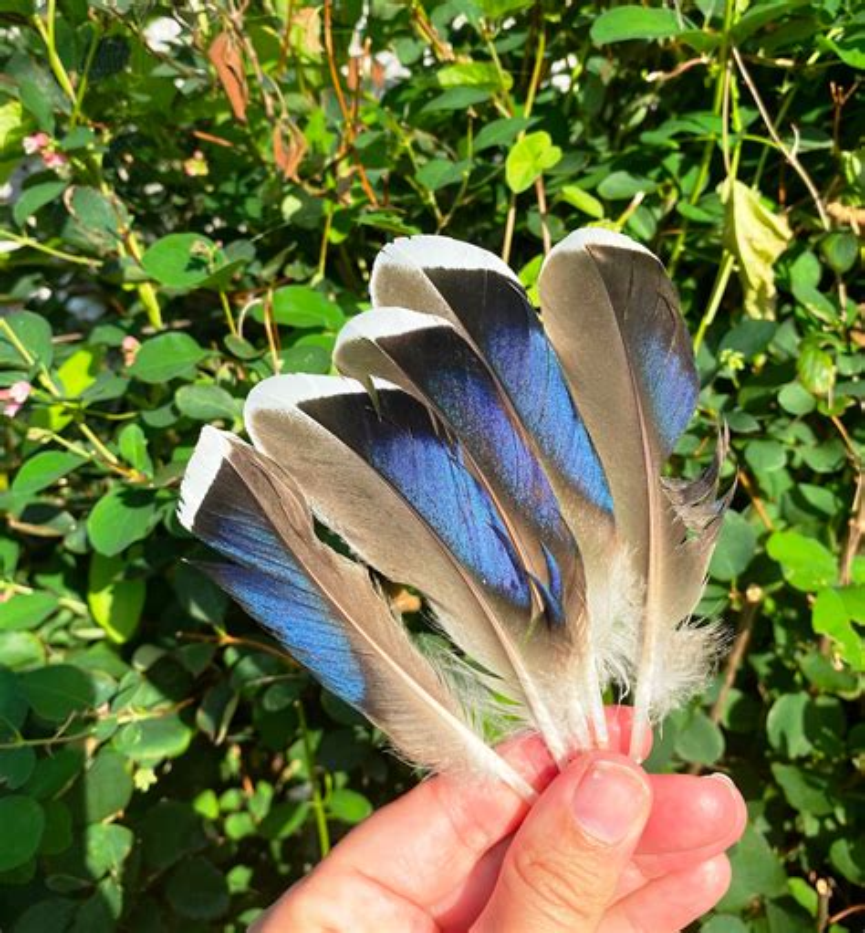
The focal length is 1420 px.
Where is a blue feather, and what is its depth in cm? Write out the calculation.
Location: (526, 371)
Opposite edges: (462, 269), (610, 510)
Apparent span = sqrt((610 - 462)**2 + (510 - 269)**2) = 283 px
Real span ~ 5.9 cm
Depth = focal length * real span / apparent span = 1420 * 5.9 / 283 = 29.6 cm
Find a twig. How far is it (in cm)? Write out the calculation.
Location: (781, 143)
Opposite edges: (732, 48), (829, 229)
Apparent span = sqrt((829 - 732)**2 + (229 - 48)**2) = 205 px
Real span ~ 5.1 cm
Depth = focal length * real span / apparent span = 1420 * 5.1 / 205 = 35.3 cm
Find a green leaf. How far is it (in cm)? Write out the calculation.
Location: (754, 247)
Opposite edges: (743, 183), (765, 316)
Apparent span = sqrt((765 - 743)**2 + (316 - 183)**2) = 135 px
Real span ~ 3.3 cm
Depth = focal length * real span / apparent span = 1420 * 3.3 / 135 = 34.7 cm
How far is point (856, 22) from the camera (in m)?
0.327
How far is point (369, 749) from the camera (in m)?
0.393
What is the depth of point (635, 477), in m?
0.308
